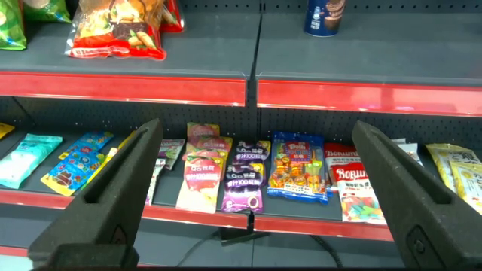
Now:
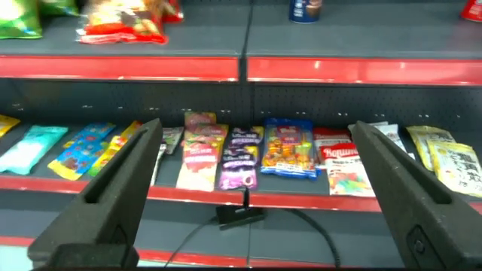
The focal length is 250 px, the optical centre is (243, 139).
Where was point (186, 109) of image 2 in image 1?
[188, 120]
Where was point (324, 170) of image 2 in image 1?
[337, 192]
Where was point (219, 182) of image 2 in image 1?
[222, 203]
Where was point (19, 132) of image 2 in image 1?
[13, 140]
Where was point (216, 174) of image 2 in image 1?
[218, 194]
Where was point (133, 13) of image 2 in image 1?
[127, 24]
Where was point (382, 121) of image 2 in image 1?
[400, 138]
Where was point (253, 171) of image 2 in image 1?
[259, 191]
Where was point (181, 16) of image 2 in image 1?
[182, 25]
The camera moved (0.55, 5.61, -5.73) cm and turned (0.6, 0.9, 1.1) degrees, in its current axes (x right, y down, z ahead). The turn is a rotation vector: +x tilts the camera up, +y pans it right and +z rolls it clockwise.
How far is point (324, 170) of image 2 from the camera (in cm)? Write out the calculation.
In image 1: (337, 192)
Lens distortion: small
Without the rotation = (337, 192) rotated by (-0.6, -0.9, -1.1) degrees = (334, 193)
Shift in y = 193 - 170 = 23 px
Pixels from centre = 193 - 139 = 54 px
Depth = (focal length * move down - pixels from centre * move ahead) / shift = (250 * 5.61 - 54 * (-5.73)) / 23 = (1402.5 - (-309.42)) / 23 = 1711.92 / 23 = 74.4 cm
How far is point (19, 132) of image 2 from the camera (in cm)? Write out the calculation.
In image 1: (13, 140)
Lens distortion: small
Without the rotation = (13, 140) rotated by (-0.6, -0.9, -1.1) degrees = (6, 147)
Shift in y = 147 - 132 = 15 px
Pixels from centre = 147 - 139 = 8 px
Depth = (focal length * move down - pixels from centre * move ahead) / shift = (250 * 5.61 - 8 * (-5.73)) / 15 = (1402.5 - (-45.84)) / 15 = 1448.34 / 15 = 96.6 cm
